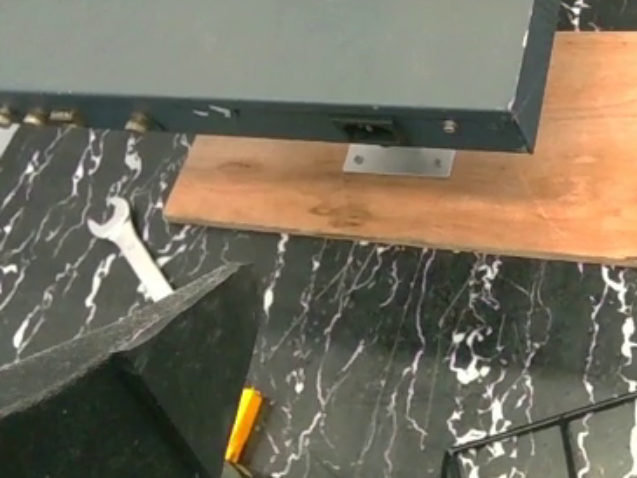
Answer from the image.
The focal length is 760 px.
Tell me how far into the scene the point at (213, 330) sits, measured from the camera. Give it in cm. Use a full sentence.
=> From where the picture was taken, the point at (213, 330) is about 13.2 cm away.
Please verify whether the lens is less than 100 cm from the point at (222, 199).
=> Yes.
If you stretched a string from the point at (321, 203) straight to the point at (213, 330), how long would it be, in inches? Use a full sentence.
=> The Euclidean distance from the point at (321, 203) to the point at (213, 330) measures 21.4 in.
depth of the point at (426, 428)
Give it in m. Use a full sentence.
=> The camera sees the point at (426, 428) at a depth of 0.556 m.
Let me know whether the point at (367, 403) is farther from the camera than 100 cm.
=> No.
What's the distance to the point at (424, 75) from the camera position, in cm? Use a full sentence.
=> The estimated depth of the point at (424, 75) from the camera is 31.1 cm.
